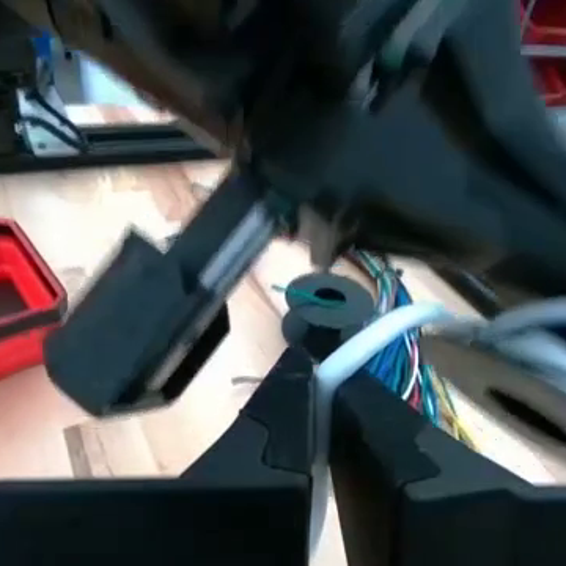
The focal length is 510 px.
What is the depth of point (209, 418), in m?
0.326
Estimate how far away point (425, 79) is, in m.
0.112
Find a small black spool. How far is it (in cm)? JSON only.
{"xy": [326, 316], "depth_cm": 36.8}
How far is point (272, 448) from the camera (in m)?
0.064
